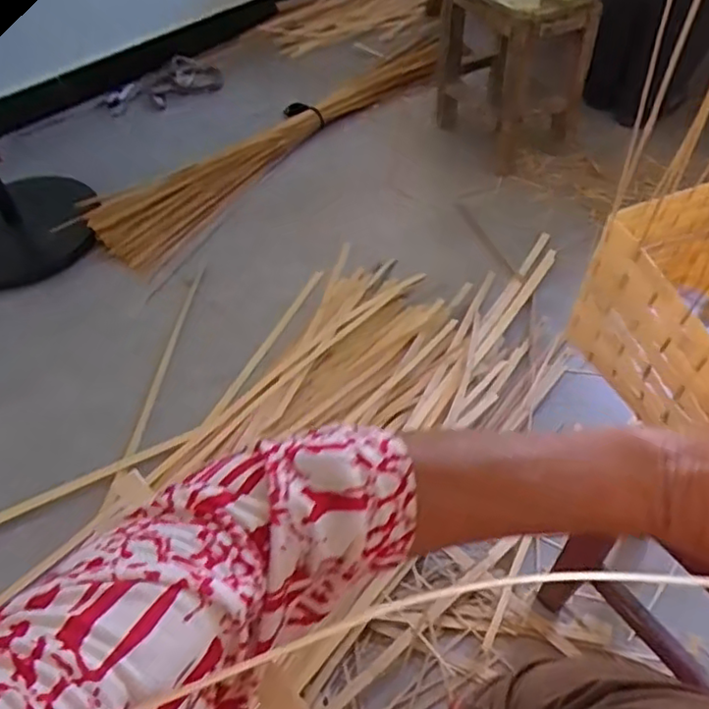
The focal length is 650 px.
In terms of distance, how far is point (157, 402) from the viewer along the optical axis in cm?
124.9

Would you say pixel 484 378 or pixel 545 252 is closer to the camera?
pixel 484 378

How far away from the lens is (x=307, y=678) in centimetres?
84.4

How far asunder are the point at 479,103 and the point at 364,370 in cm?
85.2

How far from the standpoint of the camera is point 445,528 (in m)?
0.321

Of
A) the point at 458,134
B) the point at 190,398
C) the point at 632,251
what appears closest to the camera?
the point at 632,251

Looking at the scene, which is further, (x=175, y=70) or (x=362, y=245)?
(x=175, y=70)

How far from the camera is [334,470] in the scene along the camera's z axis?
0.311 metres

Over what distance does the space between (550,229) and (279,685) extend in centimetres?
124.5

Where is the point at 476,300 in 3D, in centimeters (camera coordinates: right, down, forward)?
(24.2, -10.6, 128.8)

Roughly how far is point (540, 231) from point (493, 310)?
0.858 feet

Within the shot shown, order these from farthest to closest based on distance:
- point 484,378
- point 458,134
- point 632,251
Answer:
point 458,134, point 484,378, point 632,251

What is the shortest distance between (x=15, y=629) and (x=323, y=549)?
0.131 metres

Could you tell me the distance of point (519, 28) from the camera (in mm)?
1322

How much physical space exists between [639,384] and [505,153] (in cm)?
108.3

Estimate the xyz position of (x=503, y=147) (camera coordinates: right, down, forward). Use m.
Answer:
(0.363, -0.504, 1.586)

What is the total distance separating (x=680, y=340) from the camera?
55.6 cm

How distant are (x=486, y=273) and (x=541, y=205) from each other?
0.943 ft

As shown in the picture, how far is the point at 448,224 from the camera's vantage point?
144.6 cm

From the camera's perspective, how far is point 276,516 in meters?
0.292

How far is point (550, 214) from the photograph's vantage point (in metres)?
1.461

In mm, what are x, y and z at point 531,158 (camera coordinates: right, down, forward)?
(424, -469, 1556)

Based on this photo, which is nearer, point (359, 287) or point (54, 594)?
point (54, 594)
